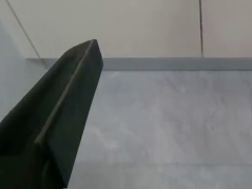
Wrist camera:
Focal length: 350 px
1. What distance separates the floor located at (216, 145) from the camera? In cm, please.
83.4 cm.
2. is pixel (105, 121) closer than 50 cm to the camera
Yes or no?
No.
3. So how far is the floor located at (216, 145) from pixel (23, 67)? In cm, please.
52.9 cm.
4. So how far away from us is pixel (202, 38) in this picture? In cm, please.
79.0 cm.
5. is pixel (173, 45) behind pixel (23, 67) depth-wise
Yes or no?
No.
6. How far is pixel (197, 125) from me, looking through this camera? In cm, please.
88.1 cm.
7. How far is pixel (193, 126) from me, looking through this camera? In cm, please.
88.1 cm.
